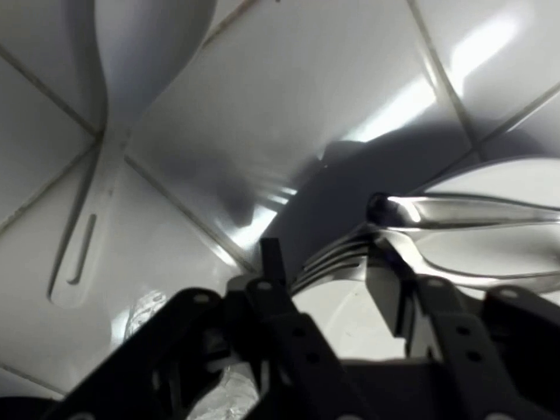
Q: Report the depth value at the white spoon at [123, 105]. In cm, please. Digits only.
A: 13.3
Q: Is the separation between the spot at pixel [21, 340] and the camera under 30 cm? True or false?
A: true
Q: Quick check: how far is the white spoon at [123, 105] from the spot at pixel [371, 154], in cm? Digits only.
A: 10.0
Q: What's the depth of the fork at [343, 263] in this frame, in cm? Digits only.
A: 18.2
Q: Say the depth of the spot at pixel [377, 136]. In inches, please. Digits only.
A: 7.0
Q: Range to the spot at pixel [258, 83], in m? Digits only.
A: 0.150
